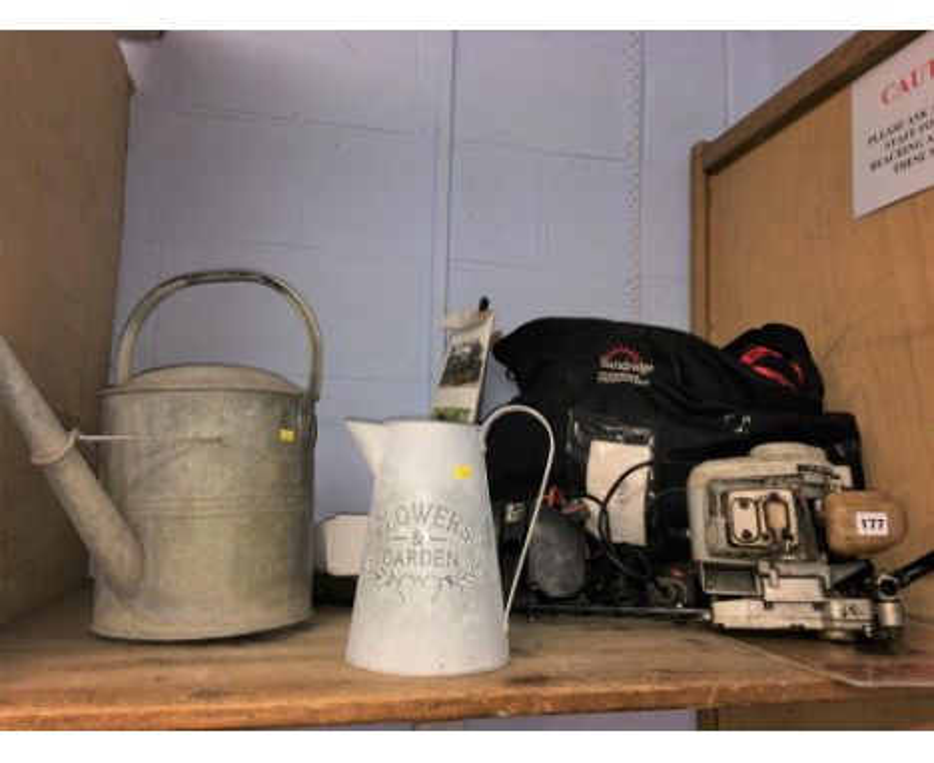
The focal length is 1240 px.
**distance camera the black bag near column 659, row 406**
Along the camera's viewing axis, the black bag near column 659, row 406 is 1.544 m out.

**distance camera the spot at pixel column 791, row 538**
Along the camera's viewing axis, the spot at pixel column 791, row 538 is 1.304 m out.

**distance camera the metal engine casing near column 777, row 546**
Along the camera's viewing axis, the metal engine casing near column 777, row 546 is 1.305 m out.

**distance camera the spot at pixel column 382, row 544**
Along the camera's viewing axis, the spot at pixel column 382, row 544 is 1.183 m out.

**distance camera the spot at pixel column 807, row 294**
Along the camera's viewing axis, the spot at pixel column 807, row 294 is 1.659 m out.

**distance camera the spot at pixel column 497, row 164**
Along the camera's viewing axis, the spot at pixel column 497, row 164 is 1.832 m out.

